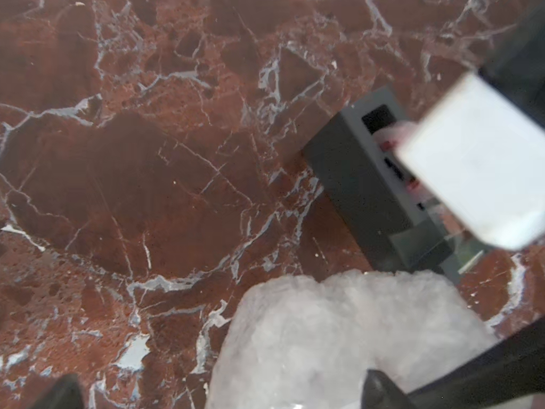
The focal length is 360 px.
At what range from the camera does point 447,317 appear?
0.524ft

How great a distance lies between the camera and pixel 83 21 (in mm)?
237

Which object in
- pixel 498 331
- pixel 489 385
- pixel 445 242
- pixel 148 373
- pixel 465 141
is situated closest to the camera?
pixel 465 141

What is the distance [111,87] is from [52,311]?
0.141 m

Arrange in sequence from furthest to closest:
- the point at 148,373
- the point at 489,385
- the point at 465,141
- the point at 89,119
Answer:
the point at 89,119 → the point at 148,373 → the point at 489,385 → the point at 465,141

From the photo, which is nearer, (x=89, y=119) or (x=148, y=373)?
(x=148, y=373)

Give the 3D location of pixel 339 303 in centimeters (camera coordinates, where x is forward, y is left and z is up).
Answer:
(15.7, -2.6, -3.8)

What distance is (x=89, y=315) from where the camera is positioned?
19.7 centimetres

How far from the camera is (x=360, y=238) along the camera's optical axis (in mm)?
267

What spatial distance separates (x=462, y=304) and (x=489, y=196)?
0.108 meters

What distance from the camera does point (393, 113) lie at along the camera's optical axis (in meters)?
0.238

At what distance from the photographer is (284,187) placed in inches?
10.32

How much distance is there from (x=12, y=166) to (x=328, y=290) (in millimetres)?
195

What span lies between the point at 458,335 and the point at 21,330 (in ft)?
0.698

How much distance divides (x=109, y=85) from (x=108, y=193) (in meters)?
0.074

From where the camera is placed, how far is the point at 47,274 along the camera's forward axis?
0.193 m

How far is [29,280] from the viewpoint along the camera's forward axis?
18.9cm

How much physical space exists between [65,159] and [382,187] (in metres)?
0.197

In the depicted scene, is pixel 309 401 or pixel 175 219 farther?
pixel 175 219

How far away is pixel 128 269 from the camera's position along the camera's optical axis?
0.690 feet

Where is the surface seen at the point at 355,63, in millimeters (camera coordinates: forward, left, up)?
(314, -68, 113)

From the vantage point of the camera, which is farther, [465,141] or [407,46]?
[407,46]

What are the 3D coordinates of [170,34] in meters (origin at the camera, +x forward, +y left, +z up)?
(0.259, 0.078, 0.121)
